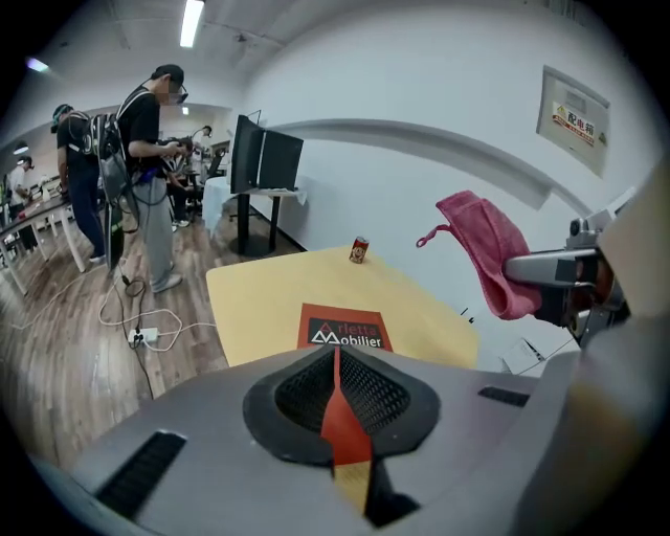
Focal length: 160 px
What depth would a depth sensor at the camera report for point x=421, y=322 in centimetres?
39.6 centimeters.
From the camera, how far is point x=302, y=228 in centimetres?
187.1 centimeters.
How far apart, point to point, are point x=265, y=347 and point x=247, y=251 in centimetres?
169.0 centimeters.
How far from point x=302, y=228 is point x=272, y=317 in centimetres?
170.5 centimeters.
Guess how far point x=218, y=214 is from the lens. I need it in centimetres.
114.9 centimeters.
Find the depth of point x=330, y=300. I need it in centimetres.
37.9 centimeters.
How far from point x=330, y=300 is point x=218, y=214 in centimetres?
139.0 centimeters.
